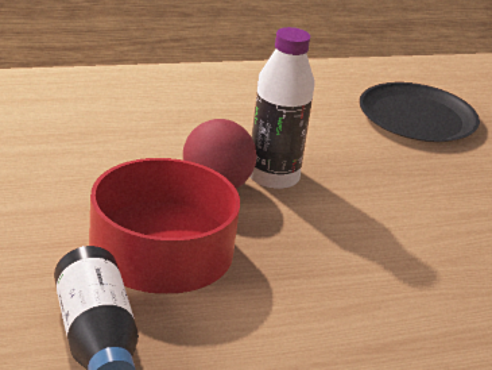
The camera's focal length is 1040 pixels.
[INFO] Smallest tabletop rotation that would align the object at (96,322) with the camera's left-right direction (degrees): 73 degrees
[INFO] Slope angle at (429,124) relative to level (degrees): 0 degrees
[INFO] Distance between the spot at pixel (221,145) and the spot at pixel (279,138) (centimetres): 6.0 centimetres
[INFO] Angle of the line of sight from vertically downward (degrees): 58 degrees
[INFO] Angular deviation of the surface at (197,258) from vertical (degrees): 0 degrees
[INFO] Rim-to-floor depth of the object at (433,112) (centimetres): 0.8 centimetres
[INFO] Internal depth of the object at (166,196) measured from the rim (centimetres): 4.3 centimetres
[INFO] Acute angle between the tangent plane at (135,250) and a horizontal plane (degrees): 90 degrees
